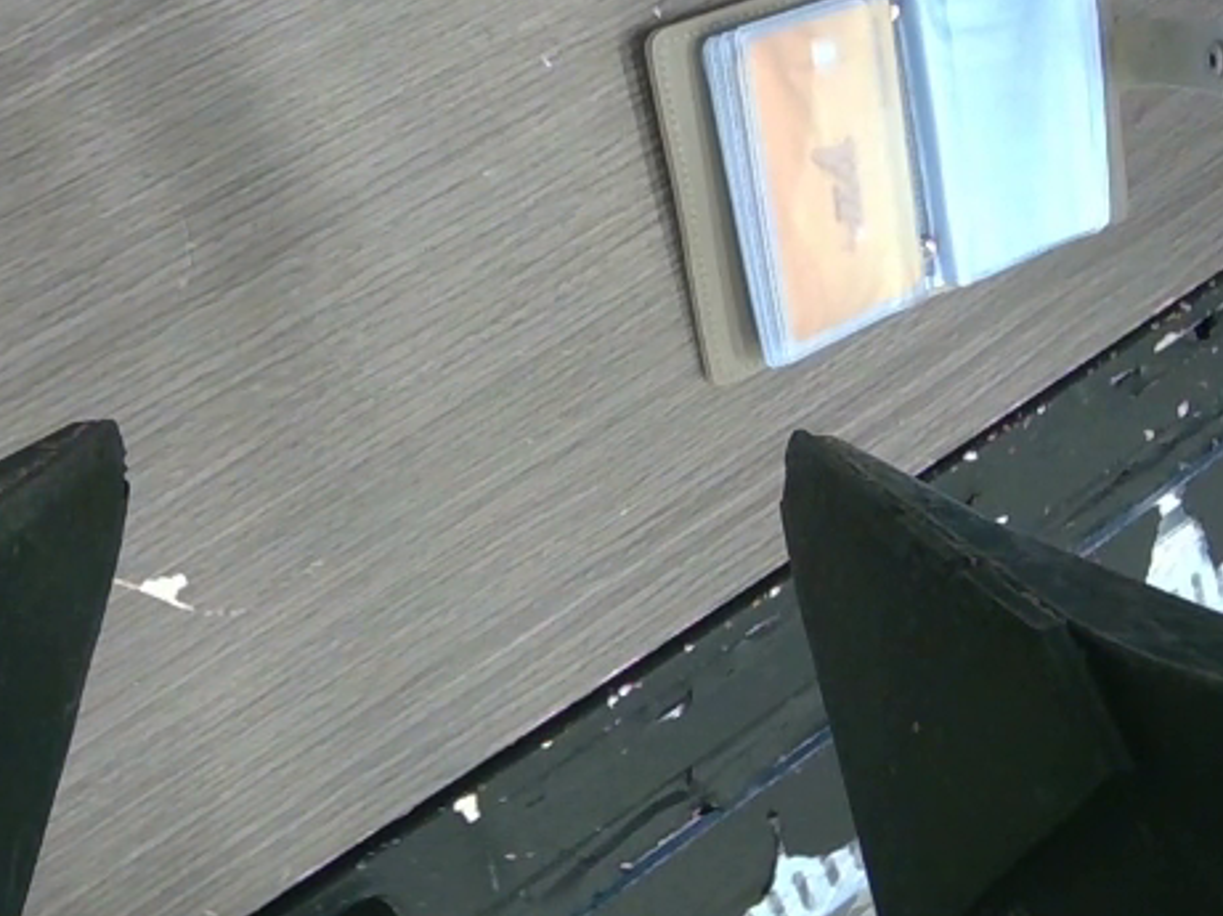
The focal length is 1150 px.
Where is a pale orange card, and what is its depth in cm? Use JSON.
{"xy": [823, 59], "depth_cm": 30.8}
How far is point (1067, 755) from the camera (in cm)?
7.8
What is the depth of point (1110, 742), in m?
0.07
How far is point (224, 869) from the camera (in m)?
0.31
